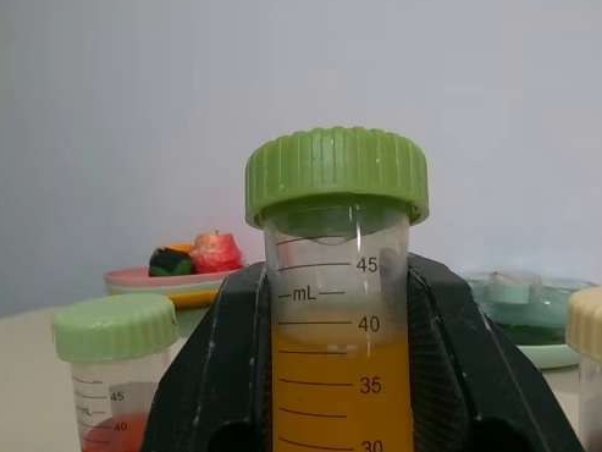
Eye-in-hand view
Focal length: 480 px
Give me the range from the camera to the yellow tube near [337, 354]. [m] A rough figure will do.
approx. 0.08 meters
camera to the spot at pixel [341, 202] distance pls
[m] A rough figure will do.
approx. 0.08 meters
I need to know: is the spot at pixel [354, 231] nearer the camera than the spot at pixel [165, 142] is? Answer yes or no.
yes
